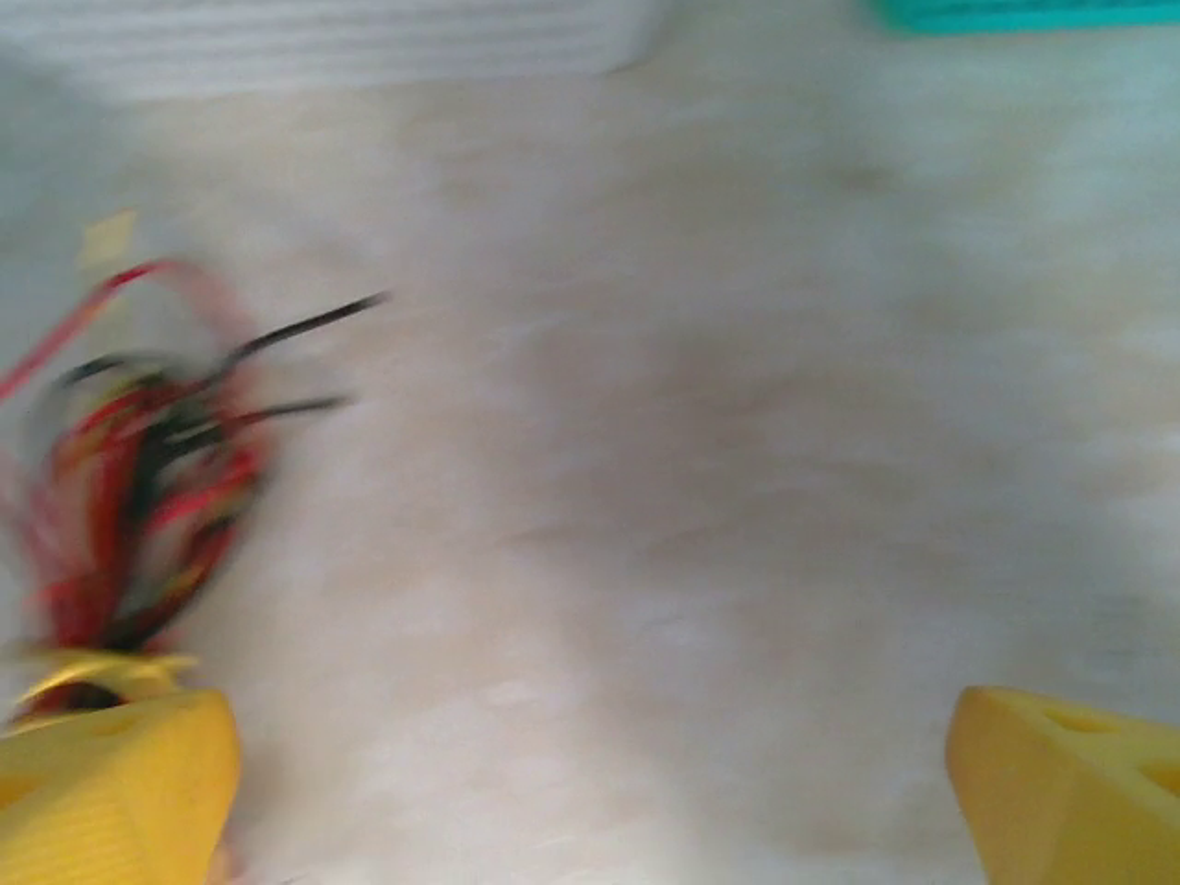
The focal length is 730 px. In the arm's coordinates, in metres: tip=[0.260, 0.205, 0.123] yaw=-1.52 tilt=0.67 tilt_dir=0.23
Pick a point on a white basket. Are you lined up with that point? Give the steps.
White basket: pixel (133, 47)
Where the gripper would land if lowered straight down: (647, 660)
Gap right in the image ≈ -0.149 m
Gap up in the image ≈ 0.179 m
Image right, in the arm's axes = (cos(yaw), sin(yaw)) = (cos(-1.52), sin(-1.52)) = (0.051, -0.999)
Image up, in the arm's axes = (-sin(yaw), cos(yaw)) = (0.999, 0.051)
Move = gap right · image right + gap up · image up = -0.149 · (0.051, -0.999) + 0.179 · (0.999, 0.051) = (0.171, 0.158) m
Goal = tip + move = (0.260, 0.205) + (0.171, 0.158) = (0.431, 0.363) m
Length of the move = √(0.171² + 0.158²) = 0.233 m
Lined up (within 0.02 m)? 0.233 ≥ 0.02, so no
